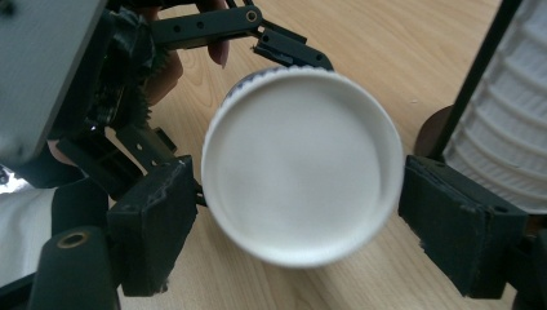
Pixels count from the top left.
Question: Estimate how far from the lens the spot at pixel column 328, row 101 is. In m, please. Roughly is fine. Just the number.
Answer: 0.07

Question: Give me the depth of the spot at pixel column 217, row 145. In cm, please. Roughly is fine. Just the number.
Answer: 7

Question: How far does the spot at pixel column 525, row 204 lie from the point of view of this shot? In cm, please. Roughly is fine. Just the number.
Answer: 15

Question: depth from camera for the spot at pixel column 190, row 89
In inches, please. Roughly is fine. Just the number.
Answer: 11

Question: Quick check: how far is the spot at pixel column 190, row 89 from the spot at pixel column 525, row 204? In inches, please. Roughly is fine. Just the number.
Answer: 11

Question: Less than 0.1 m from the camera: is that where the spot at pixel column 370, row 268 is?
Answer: no

